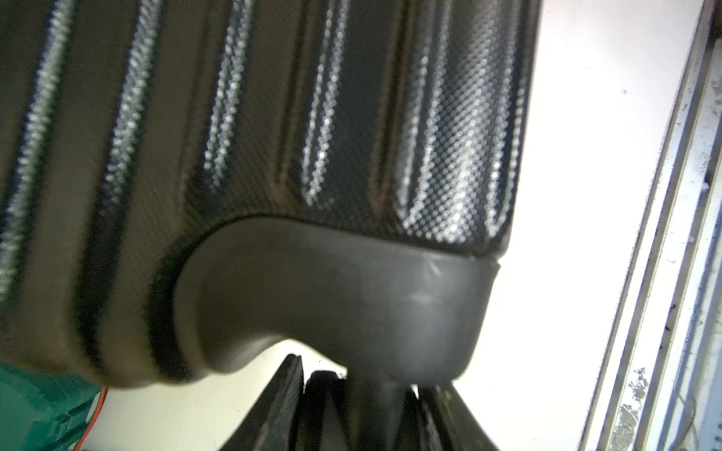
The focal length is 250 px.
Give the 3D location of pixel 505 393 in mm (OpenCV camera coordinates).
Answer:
(145, 159, 252)

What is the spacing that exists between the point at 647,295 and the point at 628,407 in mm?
104

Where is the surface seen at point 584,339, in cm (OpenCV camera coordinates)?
(22.5, 10.8, 25.2)

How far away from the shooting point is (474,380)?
0.835 feet

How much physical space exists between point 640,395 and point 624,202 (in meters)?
0.177

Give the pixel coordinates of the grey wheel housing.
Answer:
(332,305)

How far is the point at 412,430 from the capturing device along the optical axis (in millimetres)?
65

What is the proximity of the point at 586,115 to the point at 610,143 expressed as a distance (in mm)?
36

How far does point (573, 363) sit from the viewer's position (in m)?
0.250

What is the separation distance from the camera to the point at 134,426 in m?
0.269

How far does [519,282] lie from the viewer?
25.9 centimetres

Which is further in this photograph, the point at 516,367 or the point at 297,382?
the point at 516,367

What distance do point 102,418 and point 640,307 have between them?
1.873 feet

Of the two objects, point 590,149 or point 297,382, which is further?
point 590,149

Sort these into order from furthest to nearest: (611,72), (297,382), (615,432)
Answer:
1. (611,72)
2. (615,432)
3. (297,382)

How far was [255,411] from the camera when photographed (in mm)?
57

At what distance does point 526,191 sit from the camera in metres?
0.265

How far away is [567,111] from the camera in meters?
0.268
